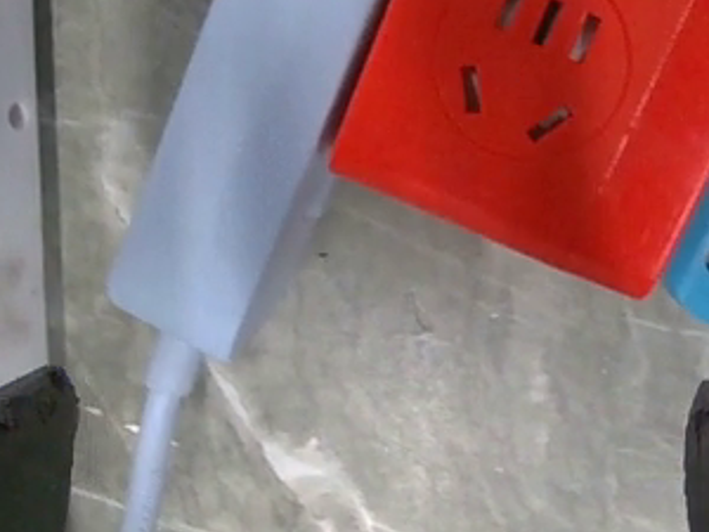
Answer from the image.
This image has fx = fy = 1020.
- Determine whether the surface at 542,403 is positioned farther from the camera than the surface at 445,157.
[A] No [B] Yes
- B
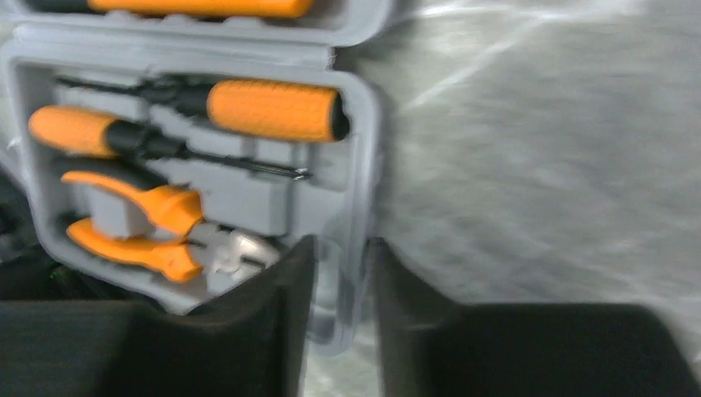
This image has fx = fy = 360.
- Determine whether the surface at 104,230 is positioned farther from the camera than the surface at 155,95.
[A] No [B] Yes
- B
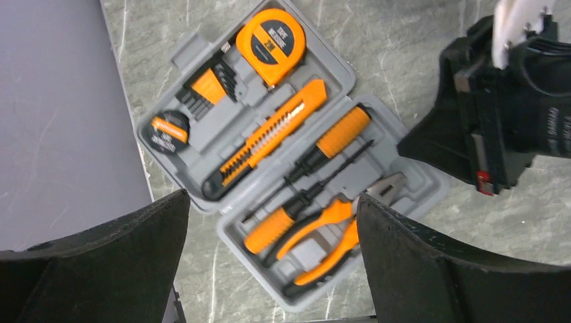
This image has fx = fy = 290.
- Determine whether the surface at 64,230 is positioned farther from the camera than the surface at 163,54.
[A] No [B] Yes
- A
